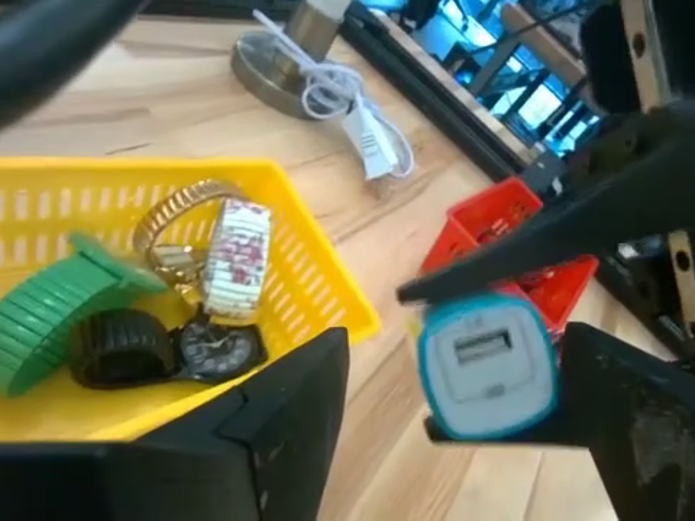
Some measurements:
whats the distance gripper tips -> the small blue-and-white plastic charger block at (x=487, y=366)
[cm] 0.9
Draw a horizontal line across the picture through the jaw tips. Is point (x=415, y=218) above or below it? above
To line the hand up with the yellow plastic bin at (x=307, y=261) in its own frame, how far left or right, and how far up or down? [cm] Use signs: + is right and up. [-6.7, -2.4]
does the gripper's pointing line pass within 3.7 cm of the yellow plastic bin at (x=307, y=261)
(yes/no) no
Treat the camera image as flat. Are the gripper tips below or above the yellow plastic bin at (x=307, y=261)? below
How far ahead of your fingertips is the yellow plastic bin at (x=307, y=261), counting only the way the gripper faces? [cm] 12.9
